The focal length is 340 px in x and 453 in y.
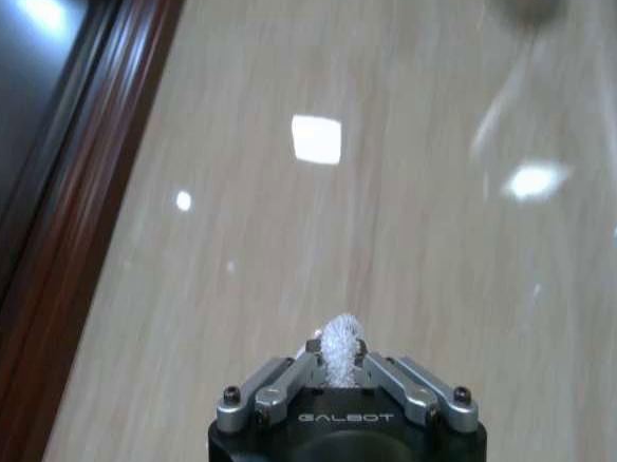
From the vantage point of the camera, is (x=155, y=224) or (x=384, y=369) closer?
(x=384, y=369)

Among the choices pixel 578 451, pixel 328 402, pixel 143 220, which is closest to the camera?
pixel 328 402

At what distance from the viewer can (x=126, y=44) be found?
0.34 meters

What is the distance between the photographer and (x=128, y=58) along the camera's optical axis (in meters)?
0.34

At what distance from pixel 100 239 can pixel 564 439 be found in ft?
1.30

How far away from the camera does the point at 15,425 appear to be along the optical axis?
0.25 metres

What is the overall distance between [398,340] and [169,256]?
20.5 centimetres

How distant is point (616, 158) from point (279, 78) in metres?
0.33

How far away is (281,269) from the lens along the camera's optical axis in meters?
0.30

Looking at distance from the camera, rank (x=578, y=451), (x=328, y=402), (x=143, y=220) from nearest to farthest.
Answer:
(x=328, y=402), (x=578, y=451), (x=143, y=220)

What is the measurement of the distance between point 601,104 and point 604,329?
0.563 ft

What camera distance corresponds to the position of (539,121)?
325mm

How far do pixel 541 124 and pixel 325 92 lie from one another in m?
0.21

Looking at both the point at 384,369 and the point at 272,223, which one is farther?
the point at 272,223

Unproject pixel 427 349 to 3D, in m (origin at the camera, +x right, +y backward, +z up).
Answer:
(0.097, -0.272, -0.072)

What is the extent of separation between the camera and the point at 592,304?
27.5 cm

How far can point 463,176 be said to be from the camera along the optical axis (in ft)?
1.02

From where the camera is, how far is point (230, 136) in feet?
1.10

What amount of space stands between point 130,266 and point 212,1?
0.24 metres

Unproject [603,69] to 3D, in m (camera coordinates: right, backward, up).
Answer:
(0.300, -0.338, 0.124)

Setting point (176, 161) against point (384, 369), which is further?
point (176, 161)

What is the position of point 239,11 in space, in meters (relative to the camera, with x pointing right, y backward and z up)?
(-0.076, -0.378, 0.182)

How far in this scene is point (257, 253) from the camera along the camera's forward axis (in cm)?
30.1
